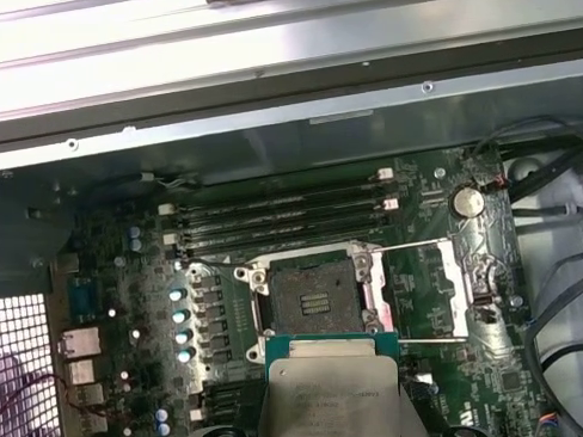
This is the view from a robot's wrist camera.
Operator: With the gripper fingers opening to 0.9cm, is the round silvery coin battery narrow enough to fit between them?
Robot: No
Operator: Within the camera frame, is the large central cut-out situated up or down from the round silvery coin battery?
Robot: Down
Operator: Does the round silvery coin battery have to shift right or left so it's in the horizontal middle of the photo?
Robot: Left
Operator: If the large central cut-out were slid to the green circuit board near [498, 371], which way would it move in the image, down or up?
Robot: Down
